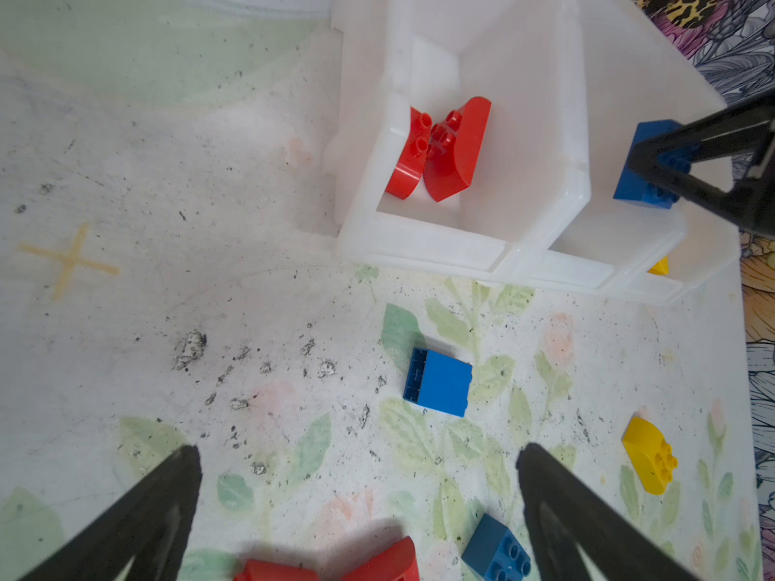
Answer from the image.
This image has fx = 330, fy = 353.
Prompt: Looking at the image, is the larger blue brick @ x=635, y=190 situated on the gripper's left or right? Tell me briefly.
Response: My answer: right.

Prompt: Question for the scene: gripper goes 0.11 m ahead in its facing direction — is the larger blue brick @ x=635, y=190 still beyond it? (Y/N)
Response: Y

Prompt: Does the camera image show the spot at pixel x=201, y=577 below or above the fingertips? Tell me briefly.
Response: In the camera image, the spot at pixel x=201, y=577 is below the fingertips.

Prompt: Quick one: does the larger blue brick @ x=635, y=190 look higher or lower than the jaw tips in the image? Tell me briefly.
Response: In the image, the larger blue brick @ x=635, y=190 appears higher than the jaw tips.

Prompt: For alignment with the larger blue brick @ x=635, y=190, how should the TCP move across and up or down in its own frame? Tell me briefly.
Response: Go 0.171 m right and 0.044 m up.

